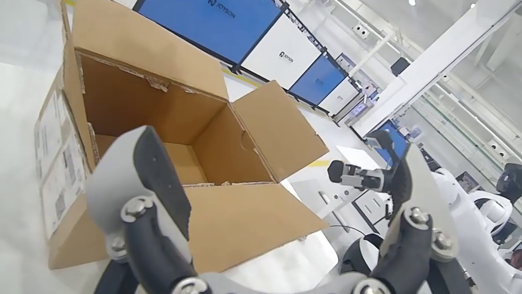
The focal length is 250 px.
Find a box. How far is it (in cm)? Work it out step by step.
Position in the image: (126, 73)
Edge pixels: (36, 127), (316, 134)
Apparent span = √((316 − 36)² + (134 − 127)²) = 280 px
Physical span ≈ 46.5 cm
Distance from the camera = focal length × physical span / apparent span = 250 × 46.5 / 280 = 41.5 cm
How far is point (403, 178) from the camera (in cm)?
10.0
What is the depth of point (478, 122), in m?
6.580
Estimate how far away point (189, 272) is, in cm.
7.1
